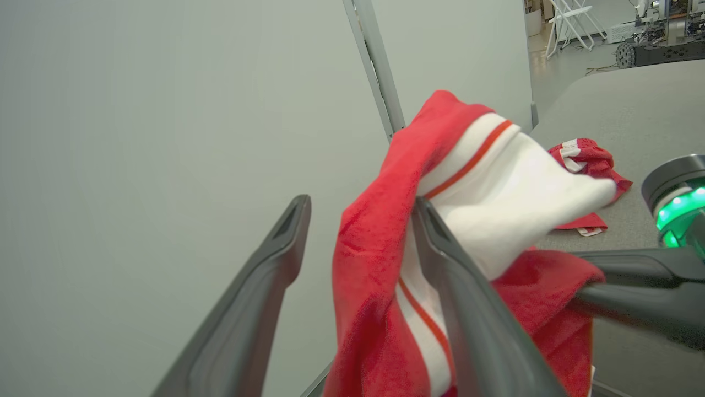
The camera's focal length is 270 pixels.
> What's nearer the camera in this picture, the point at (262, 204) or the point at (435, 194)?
the point at (435, 194)
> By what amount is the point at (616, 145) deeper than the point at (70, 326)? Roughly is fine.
roughly 19 centimeters
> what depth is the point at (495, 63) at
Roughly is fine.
roughly 106 centimeters
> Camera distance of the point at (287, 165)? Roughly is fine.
roughly 55 centimeters
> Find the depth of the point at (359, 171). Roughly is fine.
roughly 68 centimeters
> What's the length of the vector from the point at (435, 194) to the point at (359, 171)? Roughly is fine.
roughly 56 centimeters
